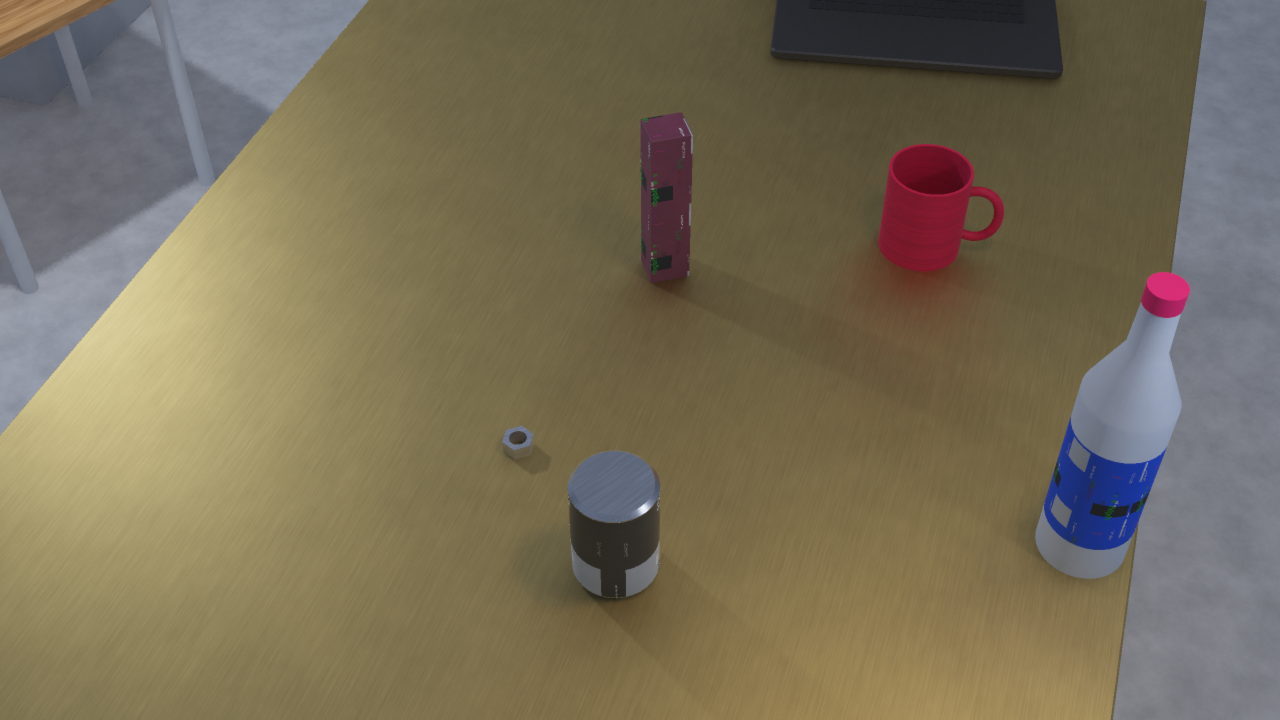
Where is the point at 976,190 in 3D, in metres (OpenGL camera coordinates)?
(0.335, 0.169, -1.477)

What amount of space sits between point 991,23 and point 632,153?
499 millimetres

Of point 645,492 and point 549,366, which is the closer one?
point 645,492

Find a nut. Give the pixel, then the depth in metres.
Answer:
(518, 436), 1.356 metres

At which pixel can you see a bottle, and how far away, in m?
(1115,441), 1.131 m

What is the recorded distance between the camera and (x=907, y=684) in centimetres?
118.0

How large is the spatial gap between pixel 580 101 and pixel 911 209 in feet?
1.477

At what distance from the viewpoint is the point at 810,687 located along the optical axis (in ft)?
3.867

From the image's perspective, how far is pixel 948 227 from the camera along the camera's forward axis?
4.862 ft

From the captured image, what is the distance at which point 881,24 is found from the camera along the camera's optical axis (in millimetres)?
1813

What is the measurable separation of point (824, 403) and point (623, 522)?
308mm

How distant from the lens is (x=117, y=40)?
10.094ft

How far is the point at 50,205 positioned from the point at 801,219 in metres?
1.687

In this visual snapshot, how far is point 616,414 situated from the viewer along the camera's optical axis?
1.383m

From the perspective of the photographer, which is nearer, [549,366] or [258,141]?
[549,366]

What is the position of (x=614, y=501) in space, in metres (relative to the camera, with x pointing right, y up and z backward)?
(-0.020, -0.112, -1.170)

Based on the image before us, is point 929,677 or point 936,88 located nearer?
point 929,677

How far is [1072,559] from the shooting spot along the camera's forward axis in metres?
1.239

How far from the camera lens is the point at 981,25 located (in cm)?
181.1
